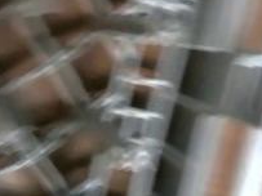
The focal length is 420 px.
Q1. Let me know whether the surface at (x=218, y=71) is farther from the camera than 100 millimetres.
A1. yep

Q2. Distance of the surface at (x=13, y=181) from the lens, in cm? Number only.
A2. 24.7

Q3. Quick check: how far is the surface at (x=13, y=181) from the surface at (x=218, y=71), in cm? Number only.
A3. 13.3

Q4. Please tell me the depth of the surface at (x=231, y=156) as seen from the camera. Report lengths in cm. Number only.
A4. 20.1

